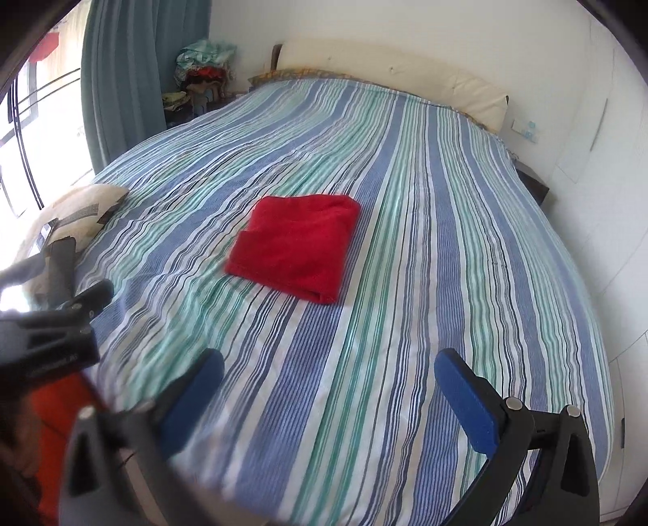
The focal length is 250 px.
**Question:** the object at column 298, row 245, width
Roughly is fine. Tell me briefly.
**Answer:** 0.19 m wide.

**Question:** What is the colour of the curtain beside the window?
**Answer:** The curtain is greyish blue.

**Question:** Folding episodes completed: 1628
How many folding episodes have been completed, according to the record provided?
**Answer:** 1628 episodes

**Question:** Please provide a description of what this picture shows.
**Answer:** The picture shows a bedroom in which a folded red cloth lies on a bed with a striped cover, with black and blue gripper jaws visible in the foreground.

